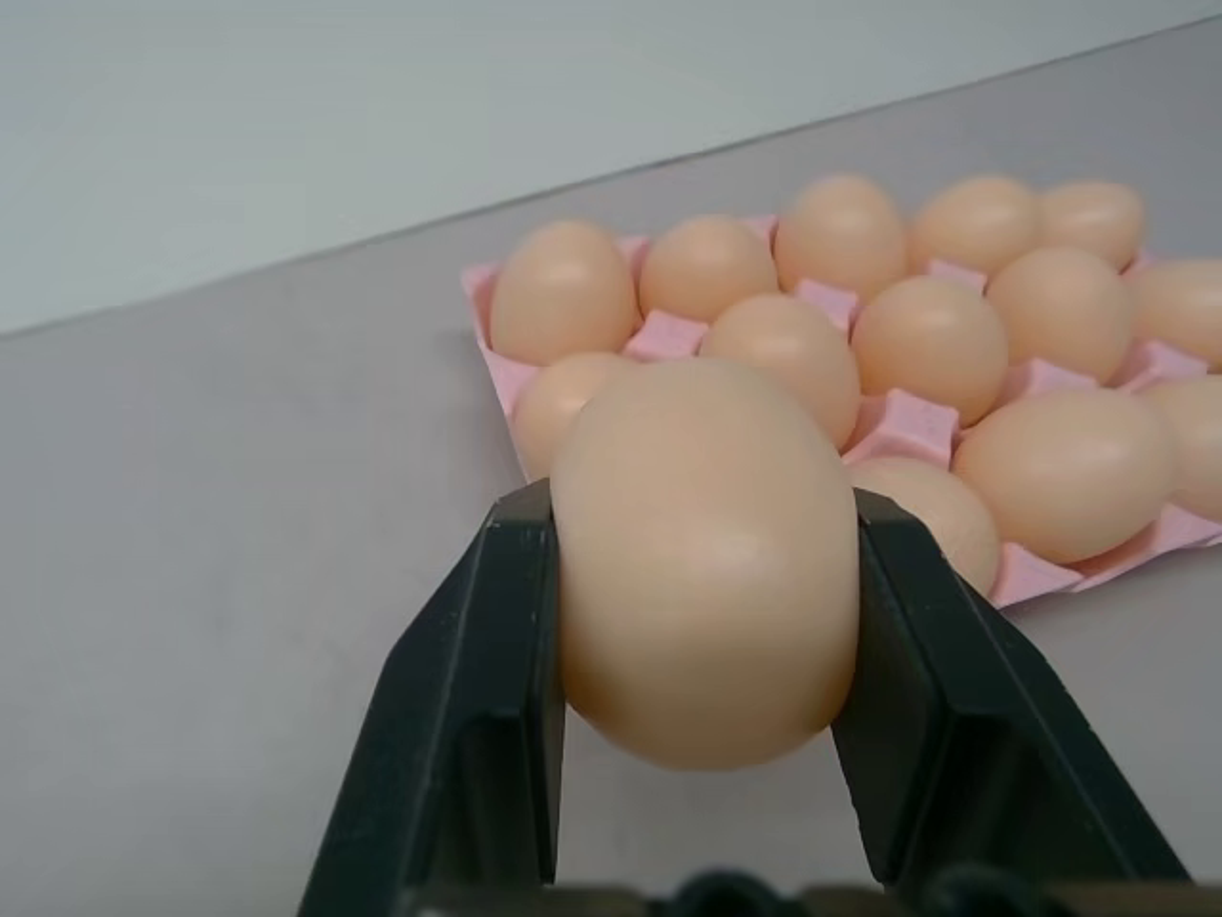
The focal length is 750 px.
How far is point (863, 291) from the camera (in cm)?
21.3
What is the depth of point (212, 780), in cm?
14.2
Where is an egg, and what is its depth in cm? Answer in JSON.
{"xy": [703, 566], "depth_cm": 7.3}
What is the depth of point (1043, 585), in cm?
15.4
